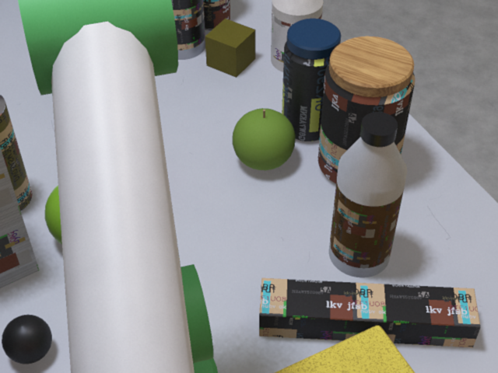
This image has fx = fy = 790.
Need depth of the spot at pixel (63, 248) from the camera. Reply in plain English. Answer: 38.7 cm from the camera.
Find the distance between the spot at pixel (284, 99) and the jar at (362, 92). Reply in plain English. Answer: It comes to 14.3 cm.
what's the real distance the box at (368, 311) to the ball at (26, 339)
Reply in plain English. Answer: Just about 29.7 cm.
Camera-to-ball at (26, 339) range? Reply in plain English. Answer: Around 67.1 cm.
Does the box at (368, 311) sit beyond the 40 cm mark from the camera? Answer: yes
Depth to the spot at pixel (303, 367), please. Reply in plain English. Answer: It's 65.0 cm away.
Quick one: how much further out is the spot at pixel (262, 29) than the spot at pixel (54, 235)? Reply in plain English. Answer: Roughly 28.9 cm farther from the camera.
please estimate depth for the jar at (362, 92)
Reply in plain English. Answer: About 74.6 cm from the camera.
